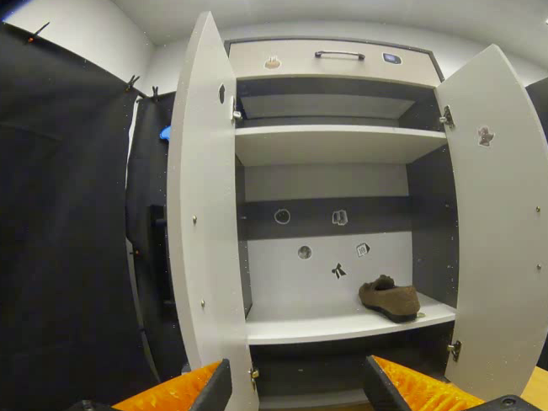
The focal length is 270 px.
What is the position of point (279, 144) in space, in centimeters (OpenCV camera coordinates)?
(1.2, -16.2, 61.3)

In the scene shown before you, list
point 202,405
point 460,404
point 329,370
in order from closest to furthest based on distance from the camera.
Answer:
1. point 460,404
2. point 202,405
3. point 329,370

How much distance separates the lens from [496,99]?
1.042 feet

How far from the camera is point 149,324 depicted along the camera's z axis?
3.615 feet

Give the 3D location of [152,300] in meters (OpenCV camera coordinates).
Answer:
(-0.590, 0.485, 1.116)

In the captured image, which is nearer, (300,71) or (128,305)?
(300,71)

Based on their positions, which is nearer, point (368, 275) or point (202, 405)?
point (202, 405)

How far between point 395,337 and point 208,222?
74.5cm

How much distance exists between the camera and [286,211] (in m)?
0.82

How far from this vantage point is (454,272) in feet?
1.67

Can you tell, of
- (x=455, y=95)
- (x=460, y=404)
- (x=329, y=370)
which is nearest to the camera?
(x=460, y=404)

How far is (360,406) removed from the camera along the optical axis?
50.7 cm

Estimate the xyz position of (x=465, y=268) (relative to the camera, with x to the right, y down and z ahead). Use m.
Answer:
(0.406, 0.137, 0.450)

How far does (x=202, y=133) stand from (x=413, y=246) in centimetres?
73.5

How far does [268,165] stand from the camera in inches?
33.22

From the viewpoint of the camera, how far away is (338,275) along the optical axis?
2.583ft

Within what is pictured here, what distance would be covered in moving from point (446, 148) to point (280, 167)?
1.611 ft

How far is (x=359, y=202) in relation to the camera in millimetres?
817

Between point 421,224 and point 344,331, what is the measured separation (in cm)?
44.4

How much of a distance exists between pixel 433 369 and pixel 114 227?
1293mm

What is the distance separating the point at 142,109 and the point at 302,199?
3.415 ft

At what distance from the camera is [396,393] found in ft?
0.28

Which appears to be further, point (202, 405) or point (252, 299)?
point (252, 299)
